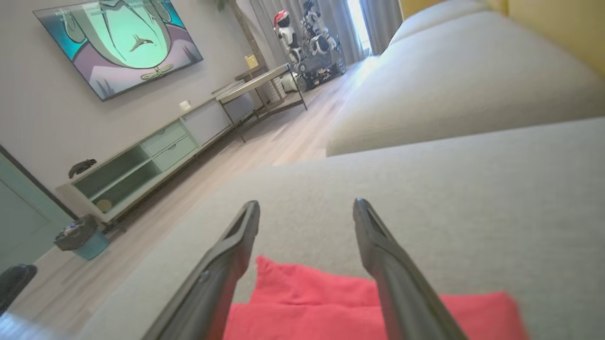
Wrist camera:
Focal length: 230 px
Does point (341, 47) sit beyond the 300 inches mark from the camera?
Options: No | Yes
No
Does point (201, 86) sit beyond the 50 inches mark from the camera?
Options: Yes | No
Yes
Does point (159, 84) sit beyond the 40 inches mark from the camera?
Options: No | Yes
Yes
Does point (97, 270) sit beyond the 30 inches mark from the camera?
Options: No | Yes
Yes
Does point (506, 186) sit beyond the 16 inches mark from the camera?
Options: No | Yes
No
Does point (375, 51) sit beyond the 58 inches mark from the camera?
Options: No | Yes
Yes
